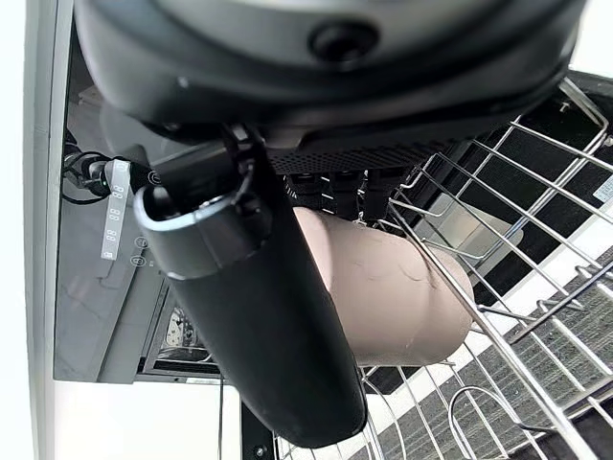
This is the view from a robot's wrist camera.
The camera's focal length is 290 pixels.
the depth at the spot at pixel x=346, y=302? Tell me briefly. About 119 millimeters from the camera.
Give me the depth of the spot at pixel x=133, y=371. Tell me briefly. About 413 millimeters.
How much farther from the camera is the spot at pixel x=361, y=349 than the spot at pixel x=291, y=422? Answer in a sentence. The spot at pixel x=361, y=349 sits 42 millimeters further back.
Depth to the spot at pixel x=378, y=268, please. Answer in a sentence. I'd say 126 millimeters.
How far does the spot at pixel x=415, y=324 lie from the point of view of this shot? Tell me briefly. About 129 millimeters.
